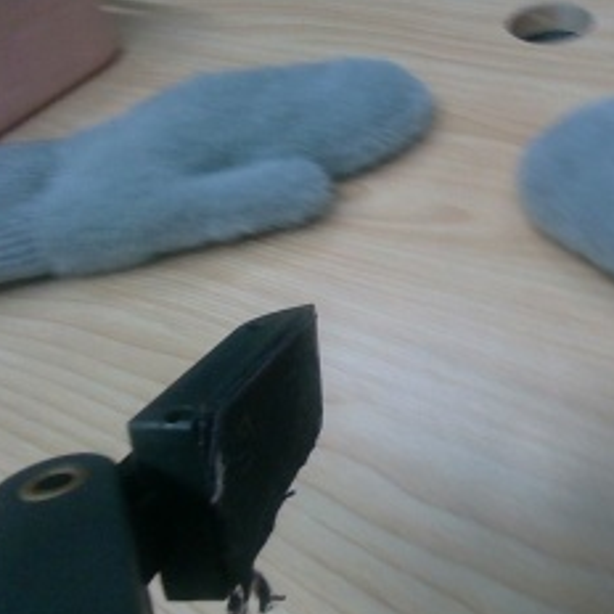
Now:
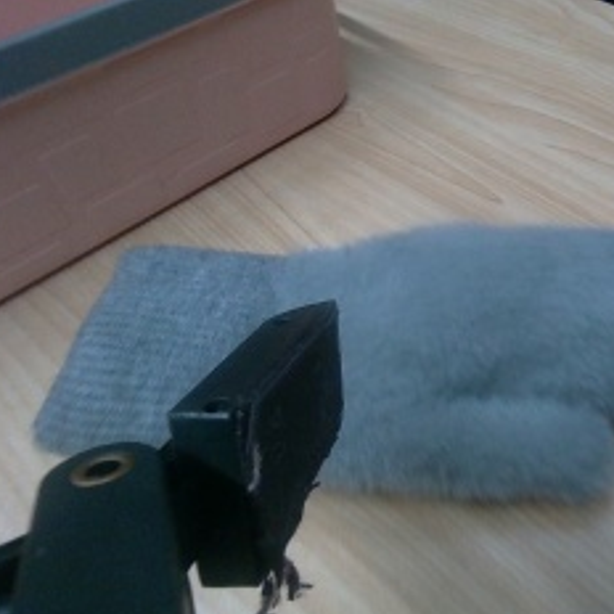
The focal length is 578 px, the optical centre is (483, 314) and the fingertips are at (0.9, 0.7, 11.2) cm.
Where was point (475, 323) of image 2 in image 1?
[207, 123]
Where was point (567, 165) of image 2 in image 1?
[306, 50]
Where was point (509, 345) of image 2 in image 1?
[234, 134]
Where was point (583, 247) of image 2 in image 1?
[291, 70]
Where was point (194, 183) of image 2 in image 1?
out of view
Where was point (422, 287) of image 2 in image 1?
[164, 115]
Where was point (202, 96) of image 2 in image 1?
out of view
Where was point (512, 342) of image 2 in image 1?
[236, 132]
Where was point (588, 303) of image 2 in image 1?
[293, 96]
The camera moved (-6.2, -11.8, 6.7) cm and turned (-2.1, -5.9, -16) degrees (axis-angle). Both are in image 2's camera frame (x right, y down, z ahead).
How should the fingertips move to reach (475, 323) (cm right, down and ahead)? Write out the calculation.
Same point in image 1: (207, 123)
Lens distortion: small
Without the rotation = (207, 123) rotated by (2.1, 5.9, 16) degrees = (336, 48)
Parallax in y = 48 - 323 = -275 px
Pixels from centre = 48 - 314 = -266 px
Depth = (focal length · move down - pixels from centre · move ahead) / parallax = (578 · (-11.8) - (-266) · 6.7) / (-275) = (-6820.4 - (-1782.2)) / (-275) = -5038.2 / (-275) = 18.3 cm
Right of the camera = (x - centre x) · depth / focal length = (475 - 483) · 18.3 / 578 = -0.3 cm
Down from the camera = (y - centre y) · depth / focal length = (323 - 314) · 18.3 / 578 = 0.3 cm
From the fingertips = (right, down, depth) - fingertips = (-0.3, 0.3, 18.3) - (0.9, 0.7, 11.2) = (-1.2, -0.4, 7.1) cm
Would closing now pinch that exact spot? no
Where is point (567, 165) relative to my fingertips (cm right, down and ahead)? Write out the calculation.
Same point in image 1: (306, 50)
Lens distortion: small
Without the rotation = (306, 50) rotated by (2.1, 5.9, 16) degrees = (447, -1)
Parallax in y = -1 - 165 = -166 px
Pixels from centre = -1 - 314 = -315 px
Depth = (focal length · move down - pixels from centre · move ahead) / parallax = (578 · (-11.8) - (-315) · 6.7) / (-166) = (-6820.4 - (-2110.5)) / (-166) = -4709.9 / (-166) = 28.4 cm
Right of the camera = (x - centre x) · depth / focal length = (567 - 483) · 28.4 / 578 = 4.1 cm
Down from the camera = (y - centre y) · depth / focal length = (165 - 314) · 28.4 / 578 = -7.3 cm
From the fingertips = (right, down, depth) - fingertips = (4.1, -7.3, 28.4) - (0.9, 0.7, 11.2) = (3.2, -8.0, 17.2) cm
Would closing now pinch that exact spot? no
